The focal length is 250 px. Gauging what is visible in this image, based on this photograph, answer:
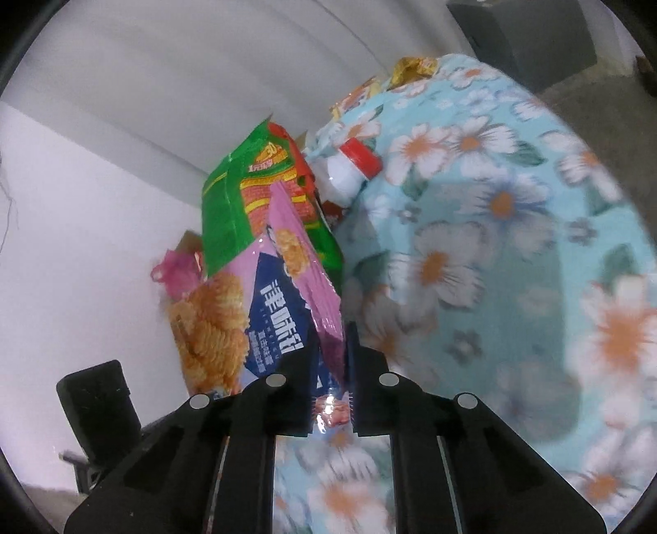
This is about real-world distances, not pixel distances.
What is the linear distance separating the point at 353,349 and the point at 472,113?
0.211 m

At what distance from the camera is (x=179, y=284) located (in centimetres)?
108.8

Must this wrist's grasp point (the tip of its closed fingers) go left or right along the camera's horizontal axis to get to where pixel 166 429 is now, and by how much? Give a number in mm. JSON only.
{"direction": "left", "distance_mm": 49}

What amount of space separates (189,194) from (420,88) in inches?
47.02

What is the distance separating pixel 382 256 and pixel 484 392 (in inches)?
4.38

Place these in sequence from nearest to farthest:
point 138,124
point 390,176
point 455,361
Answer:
point 455,361 < point 390,176 < point 138,124

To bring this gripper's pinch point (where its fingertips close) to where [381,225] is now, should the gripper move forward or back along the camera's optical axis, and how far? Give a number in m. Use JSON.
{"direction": "forward", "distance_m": 0.057}

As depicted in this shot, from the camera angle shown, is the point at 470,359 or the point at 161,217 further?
the point at 161,217

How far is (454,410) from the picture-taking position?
60 mm

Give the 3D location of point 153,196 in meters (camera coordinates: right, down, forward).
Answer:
(-0.842, -0.357, 0.973)

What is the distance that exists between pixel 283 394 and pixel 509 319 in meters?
0.111

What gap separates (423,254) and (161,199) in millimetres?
1260

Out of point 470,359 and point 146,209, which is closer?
point 470,359

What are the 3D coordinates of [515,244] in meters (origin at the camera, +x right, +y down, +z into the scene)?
(0.103, -0.014, 0.112)

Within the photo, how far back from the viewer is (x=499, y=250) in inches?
4.63

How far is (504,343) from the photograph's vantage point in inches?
3.93

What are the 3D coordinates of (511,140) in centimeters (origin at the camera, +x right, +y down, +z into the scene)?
(13.3, -9.4, 12.9)

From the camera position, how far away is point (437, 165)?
168mm

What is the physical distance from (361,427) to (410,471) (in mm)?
23

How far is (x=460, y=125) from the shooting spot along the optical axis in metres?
0.165

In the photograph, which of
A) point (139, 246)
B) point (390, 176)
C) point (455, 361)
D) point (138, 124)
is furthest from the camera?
point (139, 246)

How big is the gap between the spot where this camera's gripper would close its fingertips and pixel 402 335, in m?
0.044

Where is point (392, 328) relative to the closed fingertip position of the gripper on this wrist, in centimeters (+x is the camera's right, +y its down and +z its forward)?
(3.8, -0.2, 1.8)

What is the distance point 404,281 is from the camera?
154 mm

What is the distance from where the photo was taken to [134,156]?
2.885 ft

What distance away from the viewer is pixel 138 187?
914 mm

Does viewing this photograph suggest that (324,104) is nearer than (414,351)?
No
